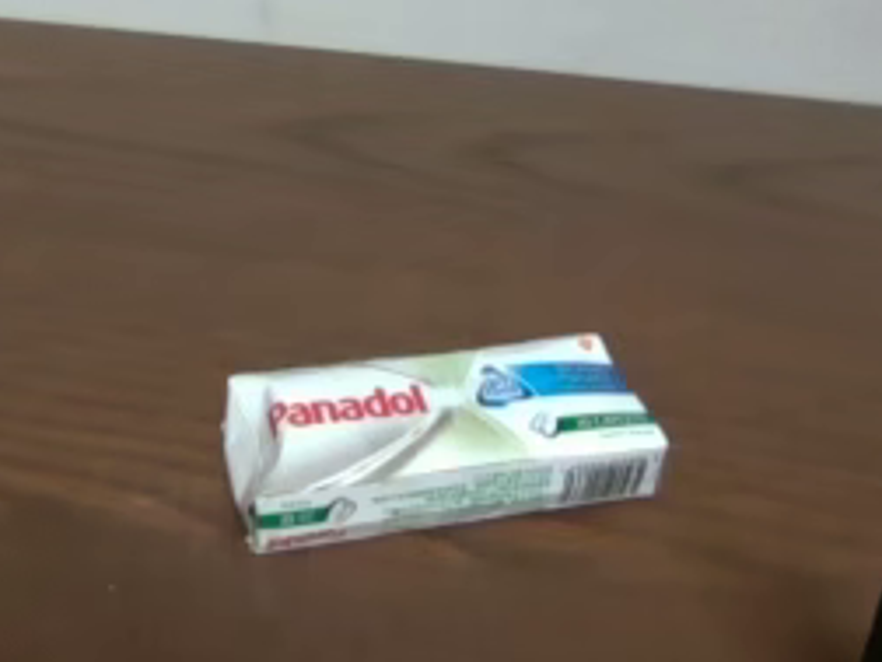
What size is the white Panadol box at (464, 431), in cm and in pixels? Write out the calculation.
Physical span ≈ 12.2 cm
Edge pixels: (227, 467), (643, 405)
Apparent span = sqrt((643 - 227)^2 + (467 - 405)^2) = 421 px
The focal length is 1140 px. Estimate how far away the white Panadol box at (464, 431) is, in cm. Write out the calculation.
Distance = focal length * physical span / apparent span = 1140 * 12.2 / 421 = 33.0 cm
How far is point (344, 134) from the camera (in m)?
0.536
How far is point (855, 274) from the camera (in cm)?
46.1
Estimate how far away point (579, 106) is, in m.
0.580
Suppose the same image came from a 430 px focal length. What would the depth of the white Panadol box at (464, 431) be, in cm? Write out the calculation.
Distance = focal length * physical span / apparent span = 430 * 12.2 / 421 = 12.5 cm
